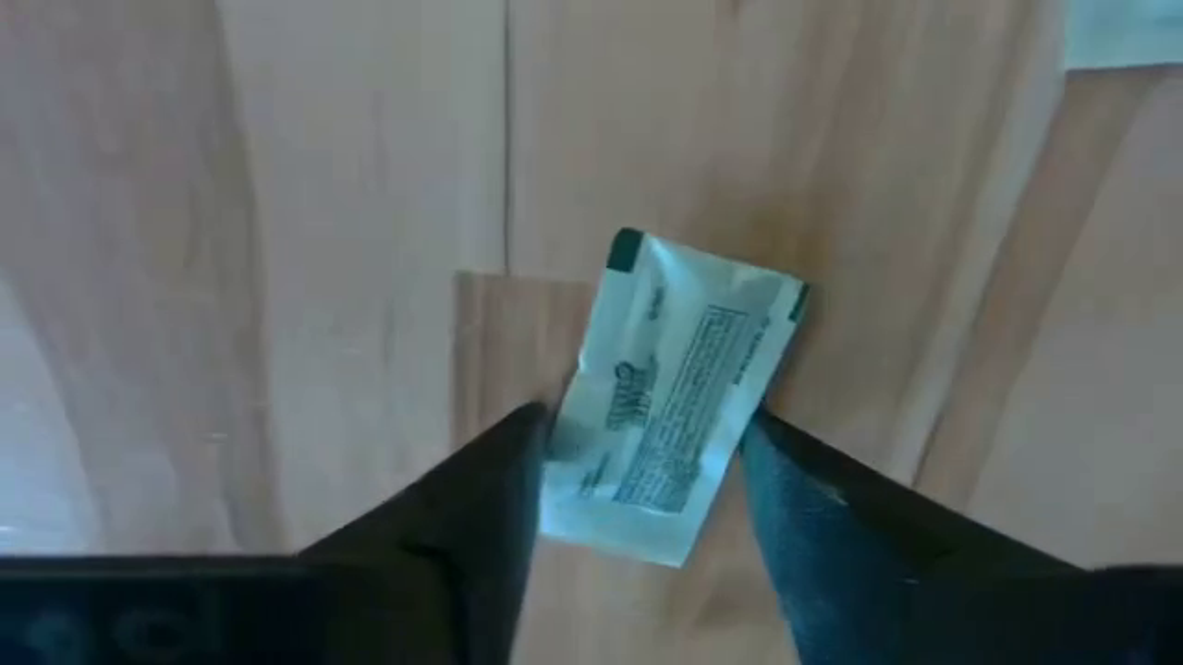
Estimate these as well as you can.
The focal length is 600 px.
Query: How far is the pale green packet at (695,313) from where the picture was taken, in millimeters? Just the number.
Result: 96
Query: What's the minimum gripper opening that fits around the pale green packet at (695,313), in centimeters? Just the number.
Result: 3.1
